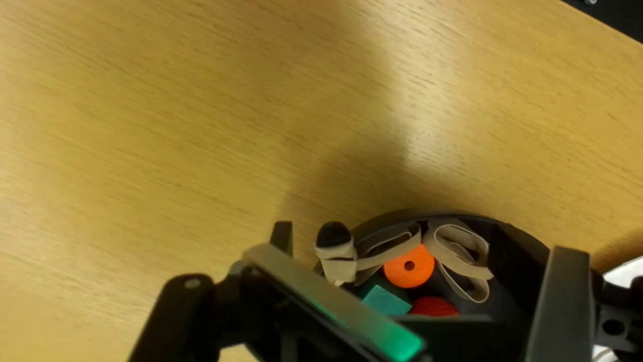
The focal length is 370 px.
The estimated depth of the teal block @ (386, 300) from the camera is twenty-four centimetres.
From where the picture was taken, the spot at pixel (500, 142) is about twenty-five centimetres away.
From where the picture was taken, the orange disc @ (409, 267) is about twenty-four centimetres away.
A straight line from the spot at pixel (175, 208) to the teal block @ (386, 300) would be fifteen centimetres long.
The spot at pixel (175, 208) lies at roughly twenty-five centimetres from the camera.
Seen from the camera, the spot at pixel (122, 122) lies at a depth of twenty-four centimetres.
